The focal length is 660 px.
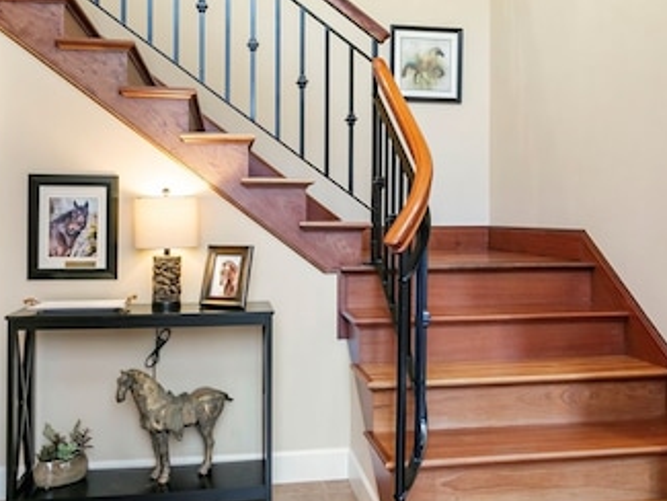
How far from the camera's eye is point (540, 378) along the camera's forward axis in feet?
8.22

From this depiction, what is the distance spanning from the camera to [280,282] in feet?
9.47

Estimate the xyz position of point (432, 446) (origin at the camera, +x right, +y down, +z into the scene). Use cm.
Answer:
(34, 68, 232)

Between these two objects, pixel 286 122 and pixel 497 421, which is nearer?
pixel 497 421

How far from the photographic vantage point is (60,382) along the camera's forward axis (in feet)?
9.14

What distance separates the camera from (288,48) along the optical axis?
388 centimetres

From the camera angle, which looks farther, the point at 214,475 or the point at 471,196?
the point at 471,196

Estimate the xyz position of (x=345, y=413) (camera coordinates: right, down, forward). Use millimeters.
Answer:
(53, 728, 2974)

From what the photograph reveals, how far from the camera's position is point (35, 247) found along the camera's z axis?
8.96 feet

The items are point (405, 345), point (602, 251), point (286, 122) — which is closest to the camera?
point (405, 345)

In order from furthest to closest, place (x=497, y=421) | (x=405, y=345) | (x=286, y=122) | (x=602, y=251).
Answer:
(x=286, y=122)
(x=602, y=251)
(x=497, y=421)
(x=405, y=345)

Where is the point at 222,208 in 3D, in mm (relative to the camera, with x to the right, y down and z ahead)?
(-488, -188, 2856)

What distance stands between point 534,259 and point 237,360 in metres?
1.60

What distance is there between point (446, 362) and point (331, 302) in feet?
1.84

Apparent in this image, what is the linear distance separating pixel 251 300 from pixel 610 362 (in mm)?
1509

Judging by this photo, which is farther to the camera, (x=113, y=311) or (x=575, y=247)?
(x=575, y=247)

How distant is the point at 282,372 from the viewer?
2.90 m

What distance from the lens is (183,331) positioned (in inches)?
112

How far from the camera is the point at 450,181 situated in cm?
415

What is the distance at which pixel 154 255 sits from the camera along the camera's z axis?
2.82 meters

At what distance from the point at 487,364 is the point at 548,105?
154 cm

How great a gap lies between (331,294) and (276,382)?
1.50 ft

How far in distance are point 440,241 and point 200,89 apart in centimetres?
170
